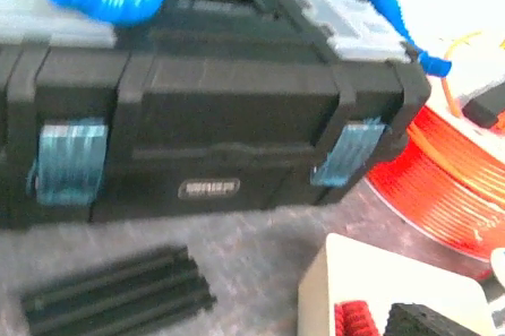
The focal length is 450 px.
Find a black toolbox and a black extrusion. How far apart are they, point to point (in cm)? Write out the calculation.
Black toolbox: pixel (262, 93), depth ≈ 33.1 cm
Black extrusion: pixel (95, 310), depth ≈ 34.8 cm
Gap in the image plane ≈ 20.7 cm
Depth gap = 34.8 − 33.1 = 1.7 cm
Straight-line distance = √(gap in the image plane² + depth gap²) = √(20.7² + 1.7²) = 20.8 cm
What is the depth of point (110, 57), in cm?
29.0
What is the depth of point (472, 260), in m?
0.525
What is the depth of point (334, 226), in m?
0.504
